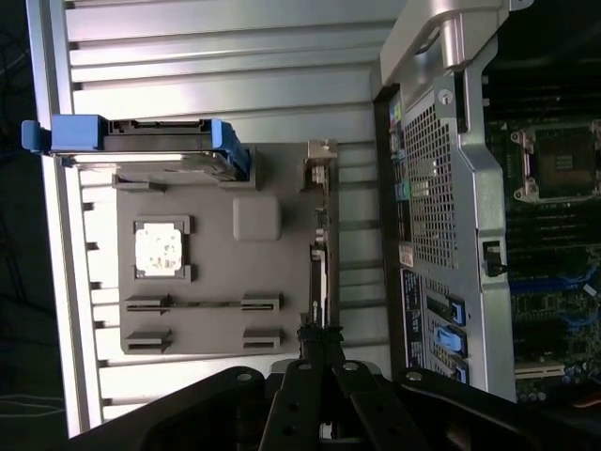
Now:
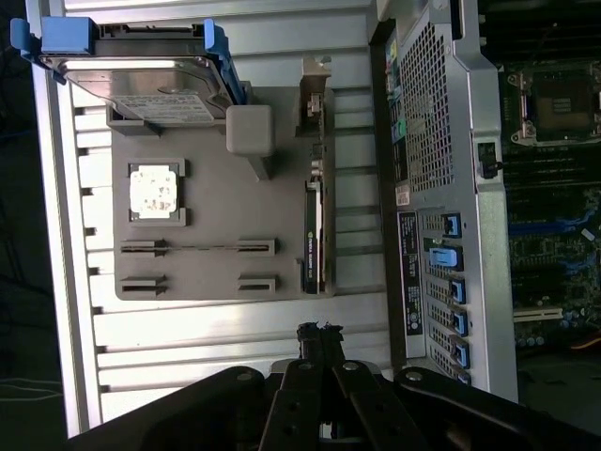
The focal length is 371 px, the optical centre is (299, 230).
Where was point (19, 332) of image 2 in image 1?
[21, 348]
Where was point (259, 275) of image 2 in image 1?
[264, 331]
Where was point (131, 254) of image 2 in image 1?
[137, 312]
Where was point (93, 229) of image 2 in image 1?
[98, 283]
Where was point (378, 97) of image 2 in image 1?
[382, 156]
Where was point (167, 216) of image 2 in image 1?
[172, 274]
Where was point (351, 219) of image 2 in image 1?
[355, 273]
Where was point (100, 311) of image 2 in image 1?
[106, 364]
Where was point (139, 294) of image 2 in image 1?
[145, 351]
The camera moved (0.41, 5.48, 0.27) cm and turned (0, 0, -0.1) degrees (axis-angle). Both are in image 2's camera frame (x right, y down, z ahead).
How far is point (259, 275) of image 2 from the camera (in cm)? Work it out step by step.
Same point in image 1: (264, 331)
Lens distortion: small
Without the rotation = (264, 331) rotated by (0, 0, 0.1) degrees = (264, 331)
Shift in y = 331 - 275 = 56 px
Pixels from centre = 331 - 230 = 101 px
Depth = (focal length * move down - pixels from centre * move ahead) / shift = (371 * 5.48 - 101 * 0.27) / 56 = (2033.08 - 27.27) / 56 = 2005.81 / 56 = 35.8 cm
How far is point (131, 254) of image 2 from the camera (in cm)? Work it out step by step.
Same point in image 1: (137, 312)
Lens distortion: small
Without the rotation = (137, 312) rotated by (0, 0, 0.1) degrees = (137, 312)
Shift in y = 312 - 254 = 58 px
Pixels from centre = 312 - 230 = 82 px
Depth = (focal length * move down - pixels from centre * move ahead) / shift = (371 * 5.48 - 82 * 0.27) / 58 = (2033.08 - 22.14) / 58 = 2010.94 / 58 = 34.7 cm
